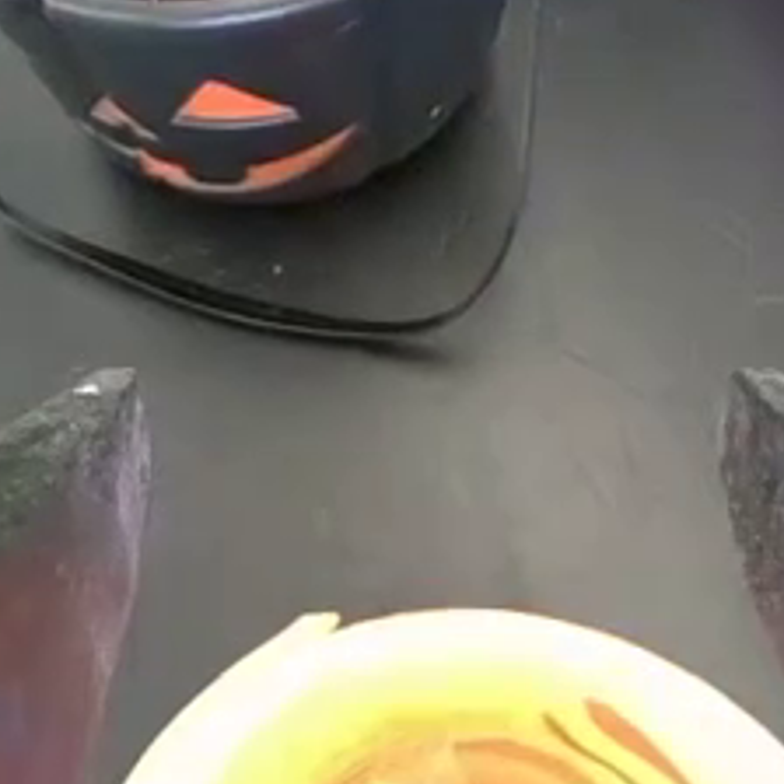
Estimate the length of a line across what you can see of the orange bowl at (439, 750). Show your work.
Actual size ≈ 10.9 cm
Opposite edges: (155, 740), (778, 740)
Apparent size = 778 - 155 = 623 px
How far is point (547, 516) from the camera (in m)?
0.326
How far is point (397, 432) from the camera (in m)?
0.340
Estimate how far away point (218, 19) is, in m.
0.241
